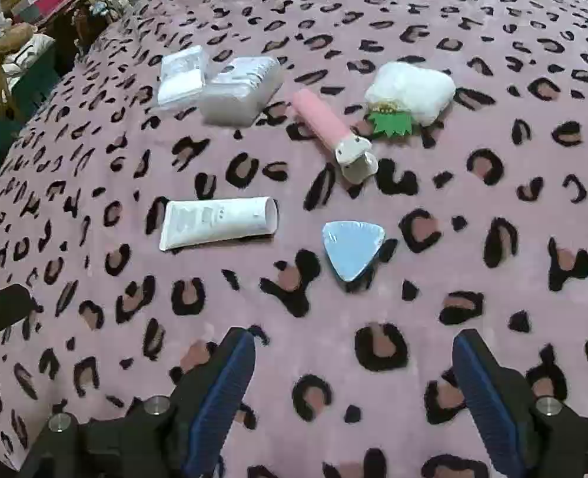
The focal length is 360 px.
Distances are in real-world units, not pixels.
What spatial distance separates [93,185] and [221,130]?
0.166 metres

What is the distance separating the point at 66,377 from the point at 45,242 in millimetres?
176

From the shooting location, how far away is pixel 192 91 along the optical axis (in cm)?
38.2

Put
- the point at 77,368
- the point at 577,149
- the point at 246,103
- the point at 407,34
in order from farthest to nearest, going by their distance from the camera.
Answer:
the point at 407,34 → the point at 246,103 → the point at 77,368 → the point at 577,149

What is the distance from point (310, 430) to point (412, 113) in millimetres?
243

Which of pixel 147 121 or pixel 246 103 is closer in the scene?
pixel 246 103

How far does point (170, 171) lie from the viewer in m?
0.341

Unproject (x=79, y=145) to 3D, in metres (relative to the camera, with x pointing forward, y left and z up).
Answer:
(0.419, 0.299, 0.123)

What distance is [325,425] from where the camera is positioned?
20.3cm

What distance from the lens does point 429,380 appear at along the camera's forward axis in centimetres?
19.9

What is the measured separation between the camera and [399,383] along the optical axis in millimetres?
204

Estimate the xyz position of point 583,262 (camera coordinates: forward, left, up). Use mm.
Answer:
(193, -202, -18)

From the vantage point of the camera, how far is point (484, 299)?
0.208m

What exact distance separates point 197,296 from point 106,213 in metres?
0.157

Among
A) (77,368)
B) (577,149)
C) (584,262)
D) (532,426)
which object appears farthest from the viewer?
(77,368)

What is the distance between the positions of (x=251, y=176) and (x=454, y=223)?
17.1 cm

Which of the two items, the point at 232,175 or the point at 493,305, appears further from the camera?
the point at 232,175

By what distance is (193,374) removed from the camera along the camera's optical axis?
0.093 m

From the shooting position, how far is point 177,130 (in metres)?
0.369

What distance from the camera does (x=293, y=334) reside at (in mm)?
237

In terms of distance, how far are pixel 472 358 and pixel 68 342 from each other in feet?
1.096

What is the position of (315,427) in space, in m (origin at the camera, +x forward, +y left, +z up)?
(0.204, -0.010, -0.118)

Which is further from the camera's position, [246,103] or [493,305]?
[246,103]
